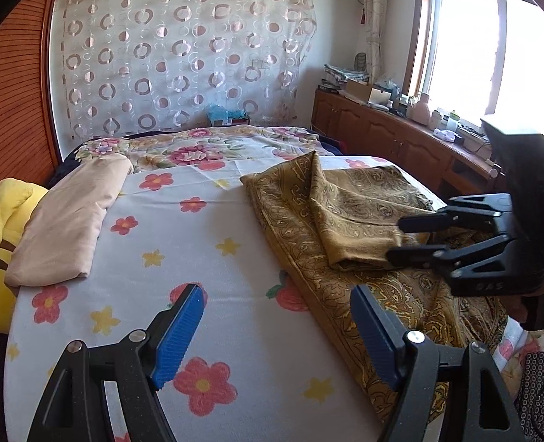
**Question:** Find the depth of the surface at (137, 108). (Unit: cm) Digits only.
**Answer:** 156

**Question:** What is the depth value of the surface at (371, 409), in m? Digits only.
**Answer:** 0.12

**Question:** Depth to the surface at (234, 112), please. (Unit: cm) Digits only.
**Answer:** 183

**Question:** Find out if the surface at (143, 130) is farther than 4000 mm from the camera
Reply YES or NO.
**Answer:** NO

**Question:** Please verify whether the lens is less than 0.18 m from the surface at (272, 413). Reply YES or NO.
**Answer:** YES

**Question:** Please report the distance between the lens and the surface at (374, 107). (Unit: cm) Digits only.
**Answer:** 148

